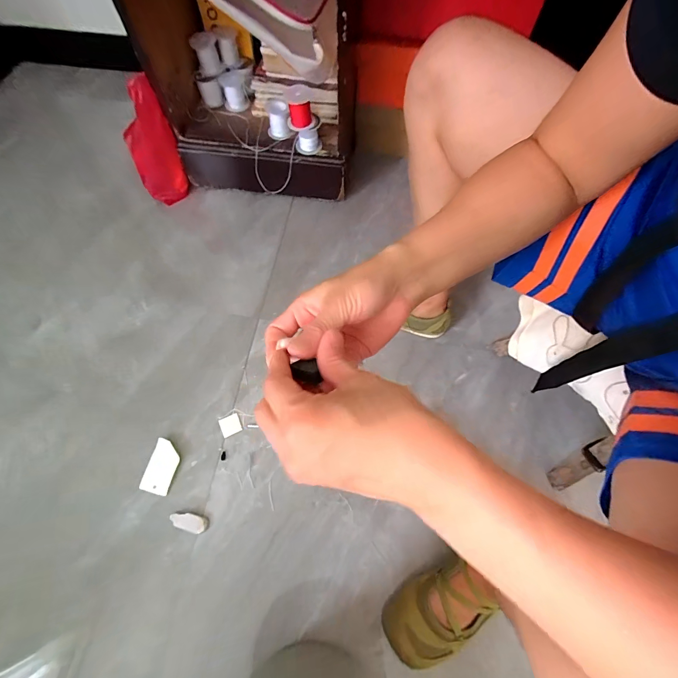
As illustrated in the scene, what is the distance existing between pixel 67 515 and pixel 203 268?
1.700ft

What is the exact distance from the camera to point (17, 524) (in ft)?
1.826

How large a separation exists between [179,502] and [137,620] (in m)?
0.168

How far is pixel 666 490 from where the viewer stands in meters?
0.262

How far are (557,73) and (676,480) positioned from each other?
397 mm

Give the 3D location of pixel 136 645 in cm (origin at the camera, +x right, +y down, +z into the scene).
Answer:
(-30.0, 45.6, 51.2)

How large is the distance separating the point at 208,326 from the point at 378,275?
0.539m

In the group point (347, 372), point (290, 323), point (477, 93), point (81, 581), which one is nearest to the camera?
point (347, 372)

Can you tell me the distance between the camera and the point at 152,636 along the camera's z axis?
514 millimetres

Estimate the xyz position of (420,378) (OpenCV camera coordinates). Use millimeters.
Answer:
(159, 78, 675)

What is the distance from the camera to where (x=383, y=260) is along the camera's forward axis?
0.899 ft

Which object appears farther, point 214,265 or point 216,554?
point 214,265

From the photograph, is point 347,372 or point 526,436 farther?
point 526,436

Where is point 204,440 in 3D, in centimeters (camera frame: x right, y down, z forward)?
(-24.3, 18.3, 62.3)

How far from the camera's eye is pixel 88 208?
0.872 meters

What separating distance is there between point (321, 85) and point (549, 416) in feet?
2.666

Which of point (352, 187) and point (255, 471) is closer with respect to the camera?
point (255, 471)

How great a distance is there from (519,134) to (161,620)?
82.4 cm

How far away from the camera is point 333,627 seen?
1.669 feet

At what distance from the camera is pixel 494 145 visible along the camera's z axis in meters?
0.407

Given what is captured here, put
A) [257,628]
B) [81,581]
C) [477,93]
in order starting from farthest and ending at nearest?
[81,581], [257,628], [477,93]

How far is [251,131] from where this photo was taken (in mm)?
754

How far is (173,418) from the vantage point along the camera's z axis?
631 mm
